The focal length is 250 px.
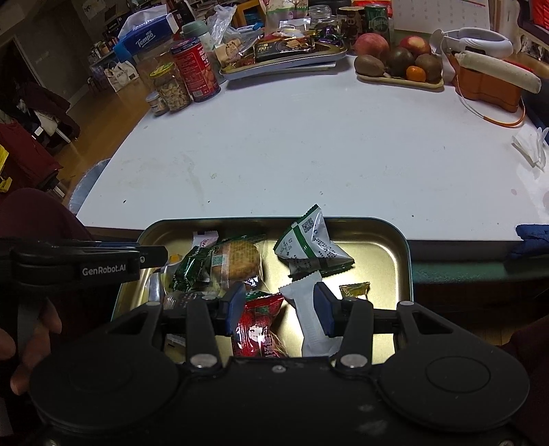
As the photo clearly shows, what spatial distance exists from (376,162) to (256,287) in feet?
0.741

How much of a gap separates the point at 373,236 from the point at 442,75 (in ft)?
1.418

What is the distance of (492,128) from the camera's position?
1.029 feet

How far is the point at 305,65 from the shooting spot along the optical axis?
0.502m

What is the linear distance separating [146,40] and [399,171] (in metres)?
0.643

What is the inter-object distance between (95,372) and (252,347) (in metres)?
0.170

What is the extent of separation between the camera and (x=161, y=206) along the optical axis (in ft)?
1.233

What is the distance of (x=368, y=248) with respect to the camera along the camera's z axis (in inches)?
9.75

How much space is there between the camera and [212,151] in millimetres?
421

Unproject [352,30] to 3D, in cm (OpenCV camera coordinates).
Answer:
(17.6, -48.7, 48.4)

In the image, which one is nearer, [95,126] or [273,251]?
[273,251]

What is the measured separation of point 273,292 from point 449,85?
0.540m

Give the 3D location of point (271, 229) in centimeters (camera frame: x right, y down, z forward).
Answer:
(-1.1, 0.3, 28.1)

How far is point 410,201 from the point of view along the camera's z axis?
280mm

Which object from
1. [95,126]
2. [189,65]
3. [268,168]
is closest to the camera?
[268,168]

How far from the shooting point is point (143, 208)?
1.264ft

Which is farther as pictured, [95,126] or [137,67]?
[95,126]

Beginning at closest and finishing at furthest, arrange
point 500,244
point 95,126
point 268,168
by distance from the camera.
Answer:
point 500,244 → point 268,168 → point 95,126

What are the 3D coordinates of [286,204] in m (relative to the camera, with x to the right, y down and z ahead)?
(0.006, -0.027, 0.317)

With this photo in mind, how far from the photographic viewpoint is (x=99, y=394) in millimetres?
36

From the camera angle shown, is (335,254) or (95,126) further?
(95,126)

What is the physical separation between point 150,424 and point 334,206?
28.8 centimetres

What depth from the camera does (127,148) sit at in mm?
537
